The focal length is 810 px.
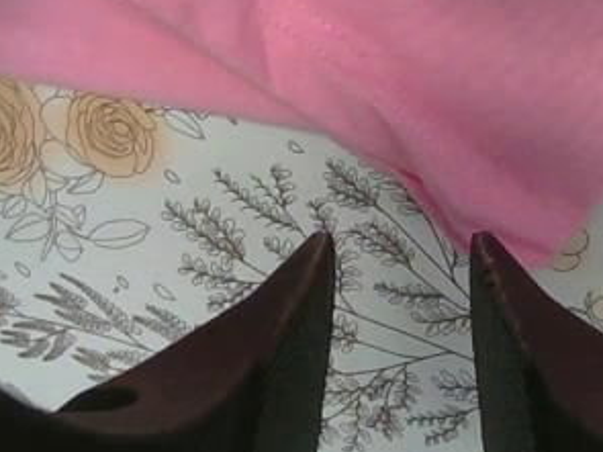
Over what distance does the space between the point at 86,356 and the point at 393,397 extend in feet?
0.32

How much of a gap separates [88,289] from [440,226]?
111mm

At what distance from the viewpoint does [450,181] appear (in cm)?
17.5

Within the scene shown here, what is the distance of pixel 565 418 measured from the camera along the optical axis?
6.6 cm

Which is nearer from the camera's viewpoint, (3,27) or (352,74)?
(352,74)

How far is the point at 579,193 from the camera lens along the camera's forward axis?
0.17 meters

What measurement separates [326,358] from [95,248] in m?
0.12

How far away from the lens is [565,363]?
8.5 centimetres

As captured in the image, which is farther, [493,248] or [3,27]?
[3,27]

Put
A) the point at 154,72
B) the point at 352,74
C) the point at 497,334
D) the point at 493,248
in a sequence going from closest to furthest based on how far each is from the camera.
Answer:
the point at 497,334
the point at 493,248
the point at 352,74
the point at 154,72

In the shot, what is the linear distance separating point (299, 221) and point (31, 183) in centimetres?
8.1

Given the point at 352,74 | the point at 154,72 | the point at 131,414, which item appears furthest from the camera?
the point at 154,72

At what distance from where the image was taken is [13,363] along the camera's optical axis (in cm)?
27.3

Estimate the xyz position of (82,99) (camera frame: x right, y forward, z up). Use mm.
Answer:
(-57, 218, 34)

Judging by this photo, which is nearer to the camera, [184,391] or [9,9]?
[184,391]

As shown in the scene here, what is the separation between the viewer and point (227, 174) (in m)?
0.21

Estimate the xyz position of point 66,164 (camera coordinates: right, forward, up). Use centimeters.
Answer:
(-6.4, 22.9, 1.7)

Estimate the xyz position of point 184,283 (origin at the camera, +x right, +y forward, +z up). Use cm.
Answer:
(-3.2, 23.1, -1.5)

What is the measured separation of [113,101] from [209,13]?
46mm

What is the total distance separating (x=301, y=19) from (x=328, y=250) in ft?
0.20

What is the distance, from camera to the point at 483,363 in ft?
0.42

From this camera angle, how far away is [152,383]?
3.32 inches

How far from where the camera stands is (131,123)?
0.21 metres
